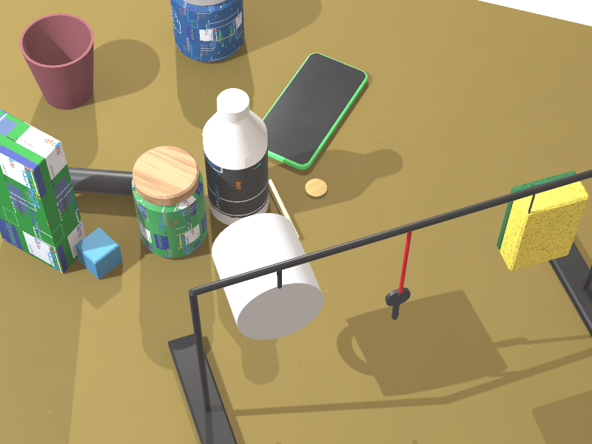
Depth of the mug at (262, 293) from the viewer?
36.6 inches.
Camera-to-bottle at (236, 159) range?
43.2 inches.
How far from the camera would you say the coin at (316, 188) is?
47.8 inches.
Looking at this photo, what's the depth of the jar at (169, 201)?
42.7 inches.
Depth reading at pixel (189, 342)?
43.3 inches.
